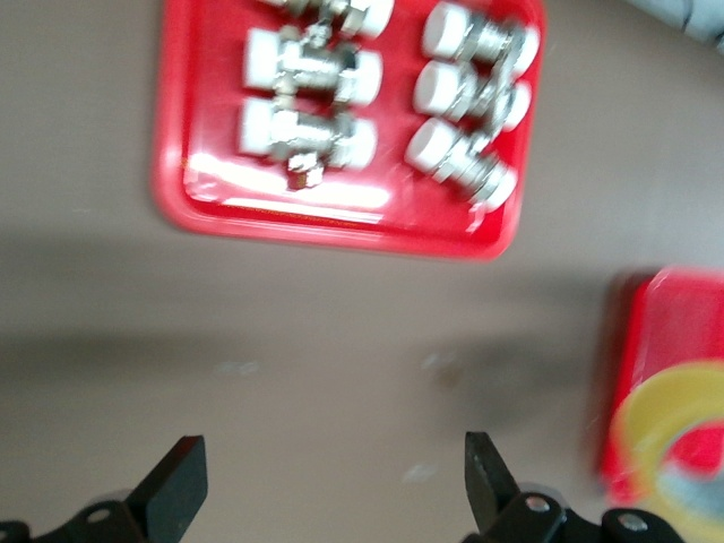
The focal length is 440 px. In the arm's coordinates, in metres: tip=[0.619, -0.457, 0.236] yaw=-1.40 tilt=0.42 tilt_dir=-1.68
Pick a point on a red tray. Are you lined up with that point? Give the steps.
Red tray: at (217, 191)
Where the gripper would land: (244, 299)
Error right in the picture: about -0.015 m
Error up in the picture: about 0.092 m
Picture right, in the arm's axes = (cos(yaw), sin(yaw)) = (cos(-1.40), sin(-1.40)) = (0.170, -0.985)
Picture up, in the arm's axes = (-sin(yaw), cos(yaw)) = (0.985, 0.170)
Move = error right * picture right + error up * picture up = -0.015 * (0.170, -0.985) + 0.092 * (0.985, 0.170) = (0.088, 0.030) m
New position = tip + move = (0.619, -0.457) + (0.088, 0.030) = (0.707, -0.427) m
Length of the move = sqrt(0.088^2 + 0.030^2) = 0.093 m
Lined up (within 0.02 m)? 0.093 >= 0.02, so no
